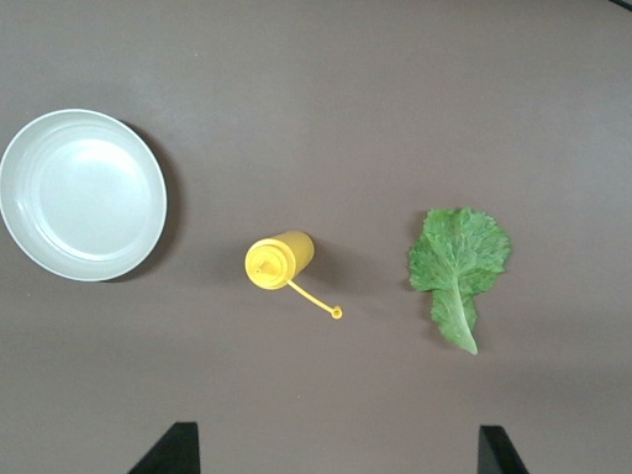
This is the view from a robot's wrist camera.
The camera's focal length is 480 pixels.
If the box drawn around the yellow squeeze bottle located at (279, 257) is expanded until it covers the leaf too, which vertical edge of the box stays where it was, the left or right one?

left

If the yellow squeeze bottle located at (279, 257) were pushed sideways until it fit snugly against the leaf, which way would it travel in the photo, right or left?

right

